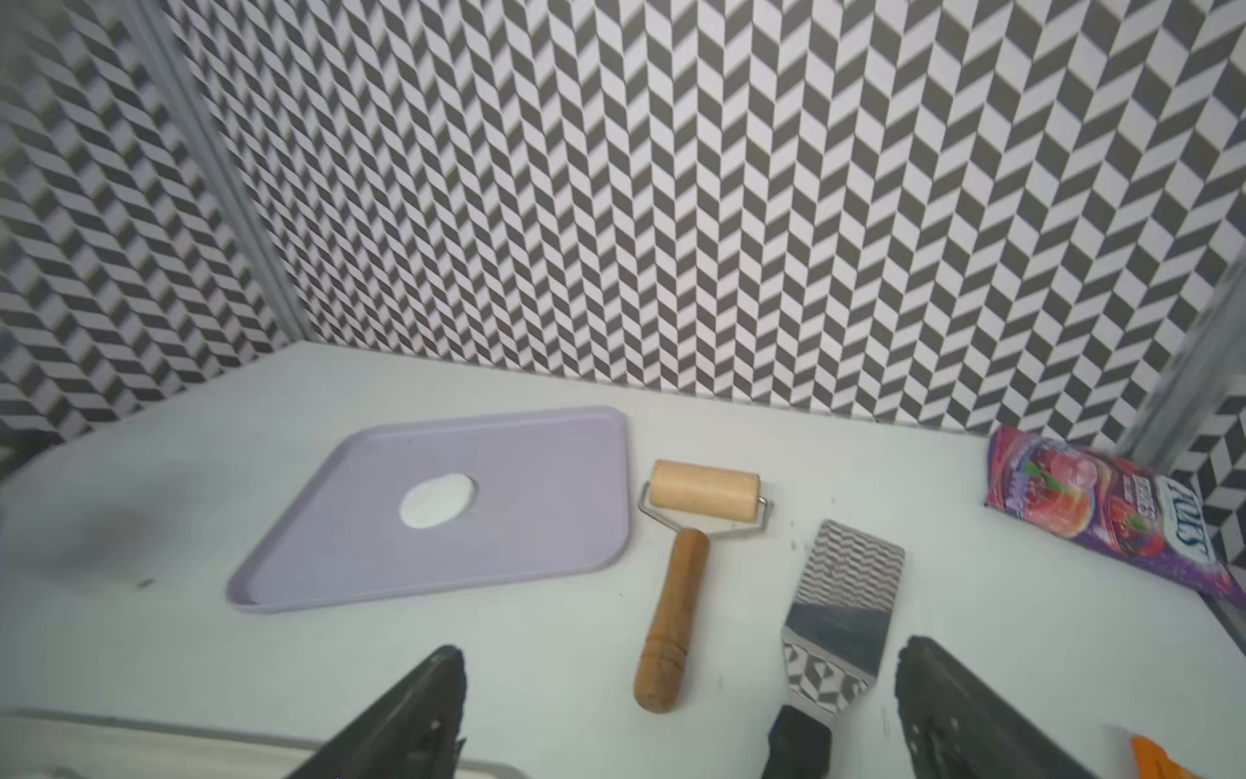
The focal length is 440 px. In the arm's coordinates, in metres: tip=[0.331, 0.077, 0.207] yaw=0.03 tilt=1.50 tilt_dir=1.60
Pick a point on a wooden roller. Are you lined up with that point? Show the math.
Wooden roller: pixel (705, 497)
Going straight down, the gripper lands: below the picture
Error right in the picture ≈ 0.045 m
Error up in the picture ≈ 0.221 m
Picture right, in the arm's axes = (cos(yaw), sin(yaw)) = (cos(0.03), sin(0.03)) = (1.000, 0.030)
Picture up, in the arm's axes = (-sin(yaw), cos(yaw)) = (-0.030, 1.000)
Move = error right · picture right + error up · picture up = 0.045 · (1.000, 0.030) + 0.221 · (-0.030, 1.000) = (0.038, 0.222) m
New position = tip + move = (0.331, 0.077) + (0.038, 0.222) = (0.369, 0.299) m
Length of the move = √(0.038² + 0.222²) = 0.225 m
Lined up (within 0.02 m)? 0.225 ≥ 0.02, so no
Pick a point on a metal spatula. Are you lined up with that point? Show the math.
Metal spatula: pixel (842, 593)
Going straight down, the gripper lands: below the picture
Error right in the picture ≈ 0.136 m
Error up in the picture ≈ 0.152 m
Picture right, in the arm's axes = (cos(yaw), sin(yaw)) = (cos(0.03), sin(0.03)) = (1.000, 0.030)
Picture up, in the arm's axes = (-sin(yaw), cos(yaw)) = (-0.030, 1.000)
Move = error right · picture right + error up · picture up = 0.136 · (1.000, 0.030) + 0.152 · (-0.030, 1.000) = (0.131, 0.156) m
New position = tip + move = (0.331, 0.077) + (0.131, 0.156) = (0.462, 0.233) m
Length of the move = √(0.131² + 0.156²) = 0.204 m
Lined up (within 0.02 m)? 0.204 ≥ 0.02, so no
